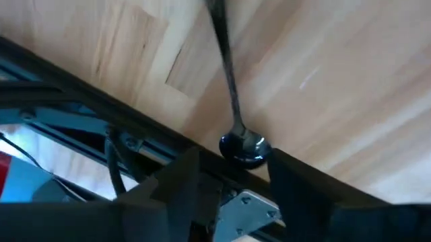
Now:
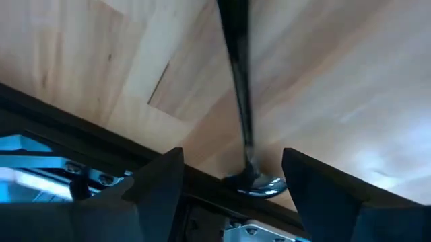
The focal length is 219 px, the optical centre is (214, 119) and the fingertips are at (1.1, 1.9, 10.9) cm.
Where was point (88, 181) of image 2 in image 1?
[118, 140]
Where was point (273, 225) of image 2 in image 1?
[265, 196]
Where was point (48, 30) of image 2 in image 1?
[108, 30]
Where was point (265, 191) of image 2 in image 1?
[254, 157]
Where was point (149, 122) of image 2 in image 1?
[165, 98]
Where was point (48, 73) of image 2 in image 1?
[102, 62]
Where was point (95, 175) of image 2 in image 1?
[124, 136]
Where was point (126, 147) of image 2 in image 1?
[148, 120]
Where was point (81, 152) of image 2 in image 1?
[118, 119]
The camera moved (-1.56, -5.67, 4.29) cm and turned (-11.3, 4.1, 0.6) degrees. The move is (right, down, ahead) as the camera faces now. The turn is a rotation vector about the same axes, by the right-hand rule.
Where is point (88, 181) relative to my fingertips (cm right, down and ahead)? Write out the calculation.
Same point in image 1: (118, 140)
Lens distortion: small
With the camera's turn undone = (118, 140) rotated by (11.3, -4.1, -0.6) degrees = (99, 98)
Disparity in y = 98 - 181 = -83 px
Pixels from centre = 98 - 119 = -21 px
Depth = (focal length · move down - pixels from centre · move ahead) / disparity = (219 · (-5.67) - (-21) · 4.29) / (-83) = (-1241.73 - (-90.09)) / (-83) = -1151.64 / (-83) = 13.9 cm
Right of the camera = (x - centre x) · depth / focal length = (88 - 214) · 13.9 / 219 = -8.0 cm
Down from the camera = (y - centre y) · depth / focal length = (181 - 119) · 13.9 / 219 = 3.9 cm
From the fingertips = (right, down, depth) - fingertips = (-8.0, 3.9, 13.9) - (1.1, 1.9, 10.9) = (-9.1, 2.0, 3.0) cm
Would the fingertips close on that exact spot? no
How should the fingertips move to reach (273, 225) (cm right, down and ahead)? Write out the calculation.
Same point in image 1: (265, 196)
Lens distortion: small
With the camera's turn undone = (265, 196) rotated by (11.3, -4.1, -0.6) degrees = (247, 149)
Disparity in y = 149 - 225 = -76 px
Pixels from centre = 149 - 119 = 30 px
Depth = (focal length · move down - pixels from centre · move ahead) / disparity = (219 · (-5.67) - 30 · 4.29) / (-76) = (-1241.73 - 128.7) / (-76) = -1370.43 / (-76) = 18.0 cm
Right of the camera = (x - centre x) · depth / focal length = (273 - 214) · 18.0 / 219 = 4.8 cm
Down from the camera = (y - centre y) · depth / focal length = (225 - 119) · 18.0 / 219 = 8.7 cm
From the fingertips = (right, down, depth) - fingertips = (4.8, 8.7, 18.0) - (1.1, 1.9, 10.9) = (3.7, 6.8, 7.1) cm
Would the fingertips close on that exact spot? no
